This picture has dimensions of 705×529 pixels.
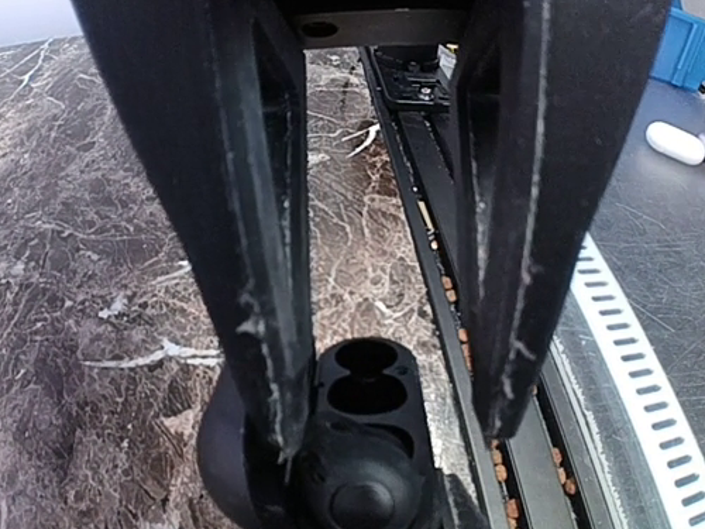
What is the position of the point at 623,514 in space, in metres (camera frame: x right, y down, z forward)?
(0.120, 0.113, 0.174)

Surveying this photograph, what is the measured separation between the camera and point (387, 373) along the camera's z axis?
105 millimetres

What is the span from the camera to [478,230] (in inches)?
3.01

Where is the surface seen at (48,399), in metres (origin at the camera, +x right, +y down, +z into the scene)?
(-0.145, 0.066, 0.195)

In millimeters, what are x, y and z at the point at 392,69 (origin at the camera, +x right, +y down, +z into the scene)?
(39, -191, 450)

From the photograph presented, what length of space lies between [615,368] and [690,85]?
579 millimetres

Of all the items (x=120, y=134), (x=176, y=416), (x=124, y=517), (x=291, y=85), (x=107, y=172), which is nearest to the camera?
(x=291, y=85)

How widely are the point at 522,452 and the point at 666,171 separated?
1.077ft

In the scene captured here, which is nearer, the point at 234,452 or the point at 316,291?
the point at 234,452

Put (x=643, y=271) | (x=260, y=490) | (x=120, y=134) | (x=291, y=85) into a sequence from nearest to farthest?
1. (x=260, y=490)
2. (x=291, y=85)
3. (x=643, y=271)
4. (x=120, y=134)

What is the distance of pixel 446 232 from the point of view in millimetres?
300

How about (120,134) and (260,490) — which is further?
(120,134)

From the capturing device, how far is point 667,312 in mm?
259

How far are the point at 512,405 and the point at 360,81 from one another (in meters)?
0.428

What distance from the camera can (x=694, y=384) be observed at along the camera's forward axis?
0.223 m

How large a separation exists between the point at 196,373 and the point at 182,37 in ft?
0.647

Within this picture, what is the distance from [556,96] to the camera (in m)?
0.044

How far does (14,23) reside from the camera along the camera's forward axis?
0.552 meters

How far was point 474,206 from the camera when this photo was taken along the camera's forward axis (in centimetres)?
7.9

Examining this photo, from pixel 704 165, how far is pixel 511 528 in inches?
16.86

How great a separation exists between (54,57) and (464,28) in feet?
1.891

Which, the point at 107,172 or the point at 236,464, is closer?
the point at 236,464

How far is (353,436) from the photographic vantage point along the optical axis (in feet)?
0.235
